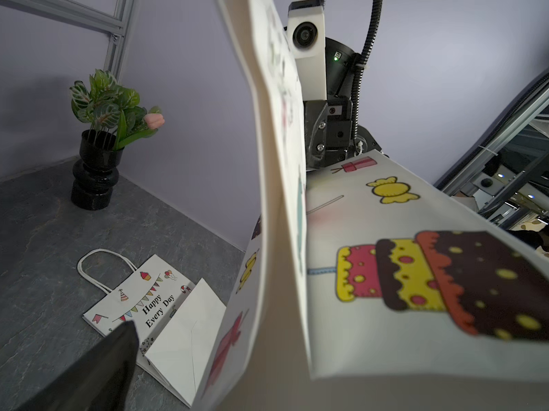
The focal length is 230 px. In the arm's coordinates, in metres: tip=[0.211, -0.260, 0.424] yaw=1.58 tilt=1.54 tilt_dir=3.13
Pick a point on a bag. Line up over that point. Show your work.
Bag: at (377, 319)
Spot straight below the gripper: below the picture
Offset right in the picture: about 0.021 m
Offset up in the picture: about -0.015 m (measured parallel to the ground, though from here the point appears above the landing spot)
Picture right, in the arm's axes = (cos(yaw), sin(yaw)) = (cos(1.58), sin(1.58)) = (-0.009, 1.000)
Picture up, in the arm's axes = (-sin(yaw), cos(yaw)) = (-1.000, -0.009)
Move = offset right * picture right + offset up * picture up = 0.021 * (-0.009, 1.000) + (-0.015) * (-1.000, -0.009) = (0.015, 0.021) m
Target = tip + move = (0.211, -0.260) + (0.015, 0.021) = (0.226, -0.239) m
Distance to move = sqrt(0.015^2 + 0.021^2) = 0.026 m
Lined up already (within 0.02 m)? 0.026 >= 0.02, so no
